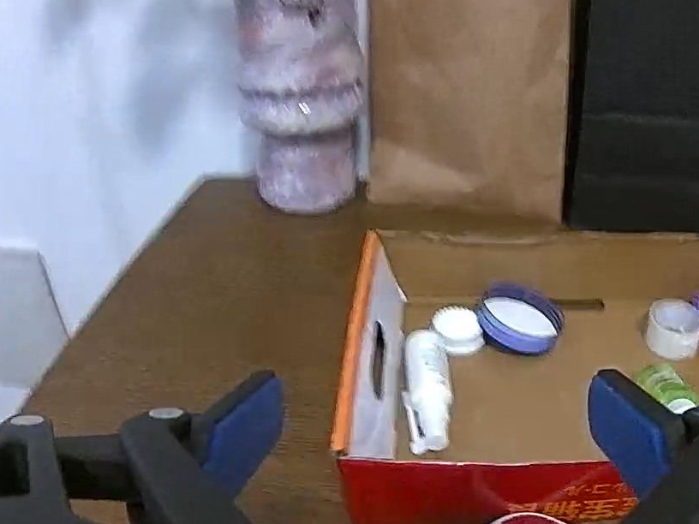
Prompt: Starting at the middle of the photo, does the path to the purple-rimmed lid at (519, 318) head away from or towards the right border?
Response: towards

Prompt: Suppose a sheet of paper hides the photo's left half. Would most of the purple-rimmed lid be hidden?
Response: no

